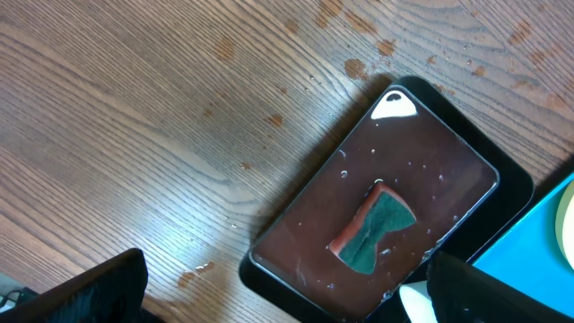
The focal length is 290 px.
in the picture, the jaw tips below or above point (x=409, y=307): above
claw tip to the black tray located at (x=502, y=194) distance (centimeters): 31.7
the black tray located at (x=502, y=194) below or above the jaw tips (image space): above
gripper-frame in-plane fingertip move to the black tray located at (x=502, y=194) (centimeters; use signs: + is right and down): [23.2, 9.6]
